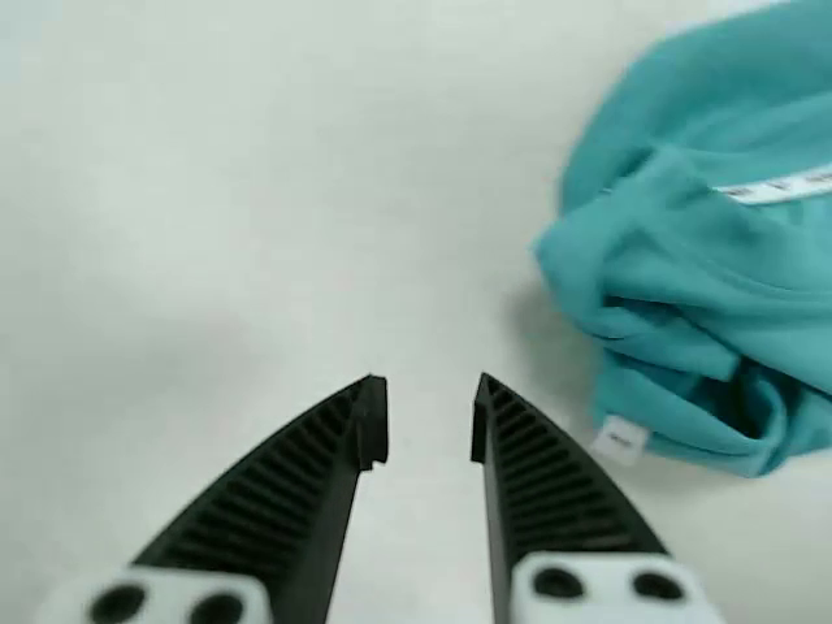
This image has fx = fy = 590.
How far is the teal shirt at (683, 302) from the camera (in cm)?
23.2
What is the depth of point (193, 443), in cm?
25.4
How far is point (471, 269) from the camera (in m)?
0.241
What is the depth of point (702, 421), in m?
0.221
